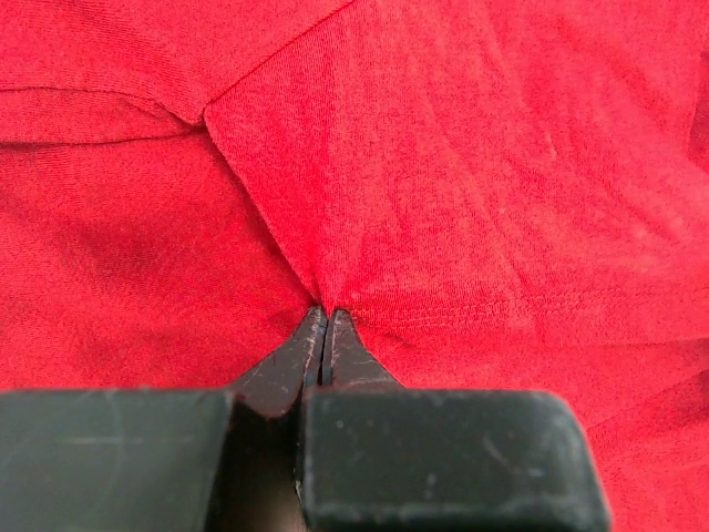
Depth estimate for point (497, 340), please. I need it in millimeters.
170 millimeters.
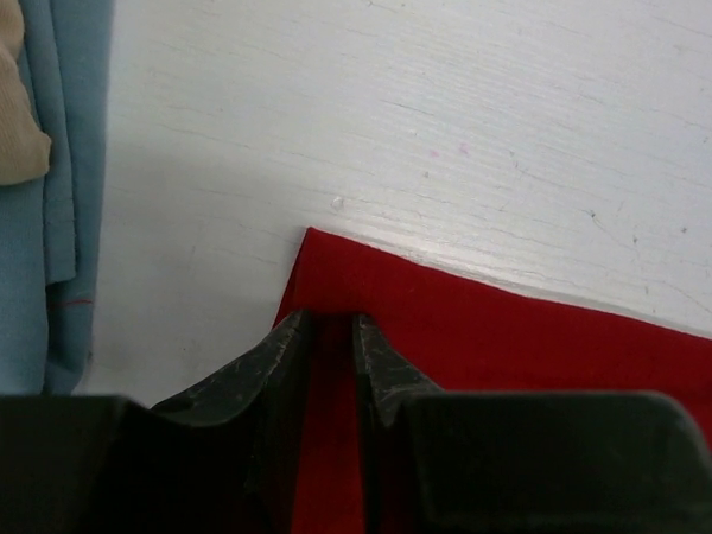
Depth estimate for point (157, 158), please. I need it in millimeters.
148 millimeters.
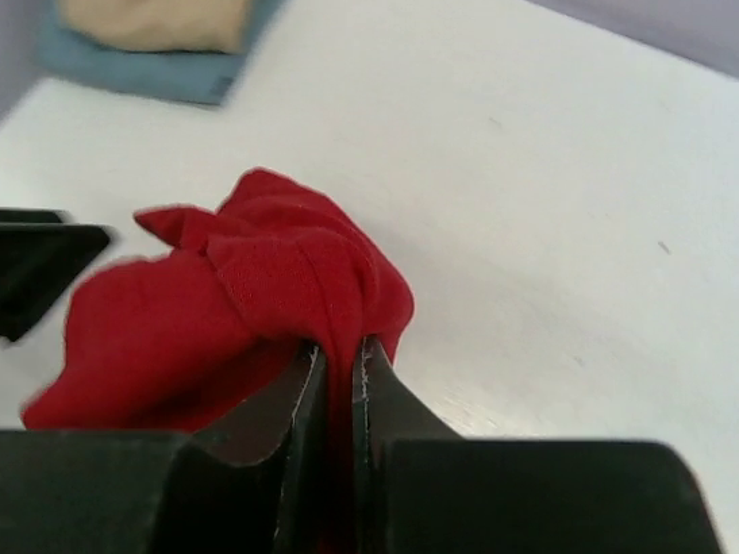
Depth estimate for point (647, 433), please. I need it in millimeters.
438 millimeters.
